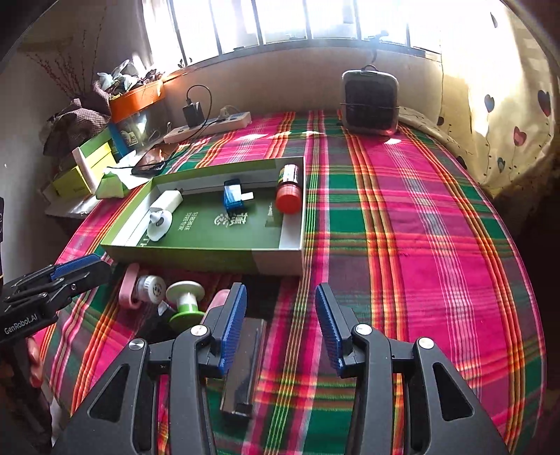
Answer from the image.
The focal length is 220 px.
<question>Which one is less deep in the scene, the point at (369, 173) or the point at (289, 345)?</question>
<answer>The point at (289, 345).</answer>
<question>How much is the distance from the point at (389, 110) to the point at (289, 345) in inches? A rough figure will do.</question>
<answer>About 16 inches.</answer>
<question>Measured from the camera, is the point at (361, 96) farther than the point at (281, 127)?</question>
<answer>No.</answer>
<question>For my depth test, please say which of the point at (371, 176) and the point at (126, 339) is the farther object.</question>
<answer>The point at (371, 176).</answer>
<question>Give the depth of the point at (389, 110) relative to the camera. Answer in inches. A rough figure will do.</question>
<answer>About 13 inches.</answer>
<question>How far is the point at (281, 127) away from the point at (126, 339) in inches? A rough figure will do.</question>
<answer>About 19 inches.</answer>
